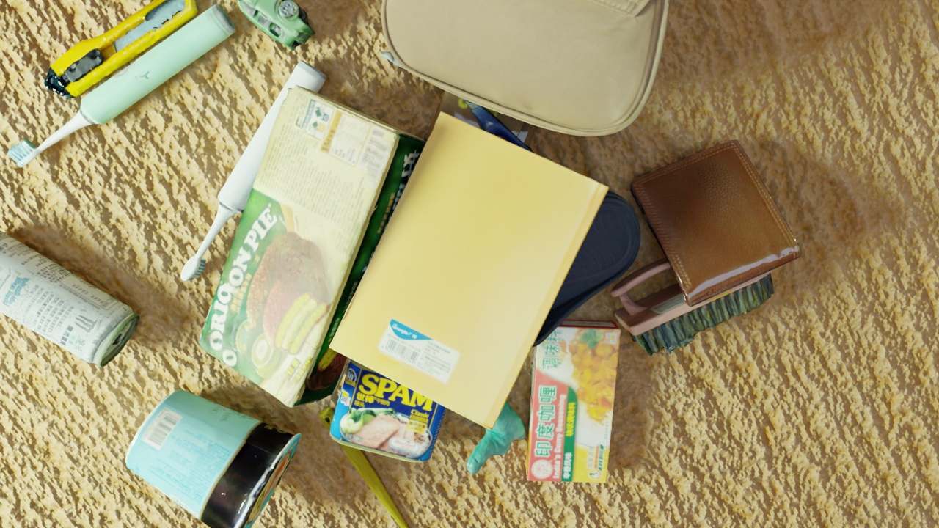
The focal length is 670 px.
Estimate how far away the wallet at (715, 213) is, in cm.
57.8
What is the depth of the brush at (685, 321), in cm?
60.3
